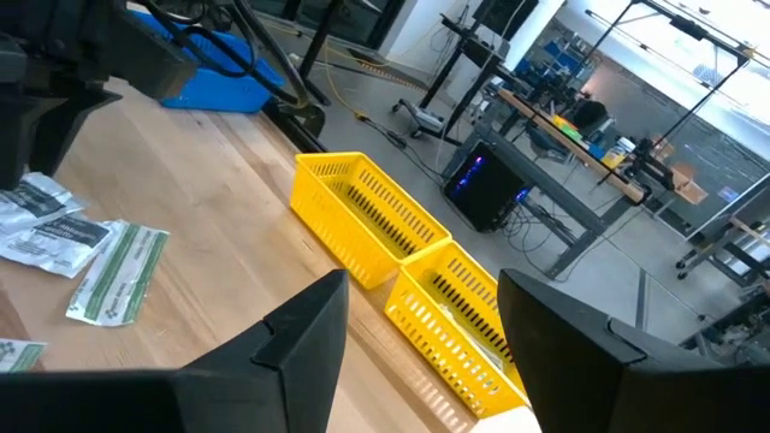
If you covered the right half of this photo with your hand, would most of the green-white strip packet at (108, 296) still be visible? Yes.
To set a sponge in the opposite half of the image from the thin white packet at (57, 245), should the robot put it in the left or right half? Right.
